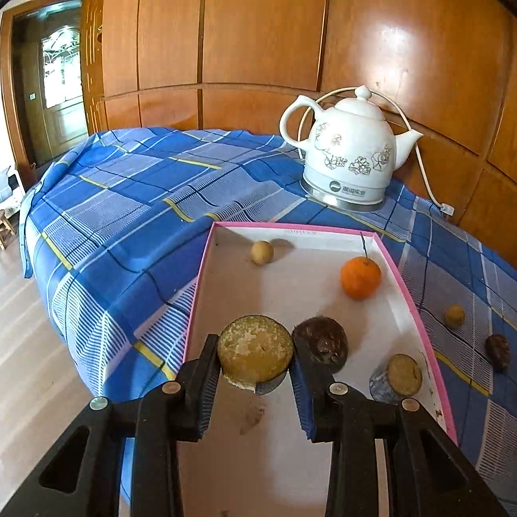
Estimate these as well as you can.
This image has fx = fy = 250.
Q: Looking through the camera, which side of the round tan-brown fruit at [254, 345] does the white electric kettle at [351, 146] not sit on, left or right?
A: Left
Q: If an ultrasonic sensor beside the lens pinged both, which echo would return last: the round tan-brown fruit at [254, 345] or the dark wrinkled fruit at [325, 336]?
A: The dark wrinkled fruit
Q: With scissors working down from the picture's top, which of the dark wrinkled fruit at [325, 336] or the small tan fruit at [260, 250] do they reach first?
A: The small tan fruit
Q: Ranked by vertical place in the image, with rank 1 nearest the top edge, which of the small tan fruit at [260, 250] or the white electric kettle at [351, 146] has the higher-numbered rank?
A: The small tan fruit
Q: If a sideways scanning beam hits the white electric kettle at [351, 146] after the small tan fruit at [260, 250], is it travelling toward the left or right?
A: Right
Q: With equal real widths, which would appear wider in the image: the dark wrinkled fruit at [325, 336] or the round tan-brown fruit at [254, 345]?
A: The round tan-brown fruit
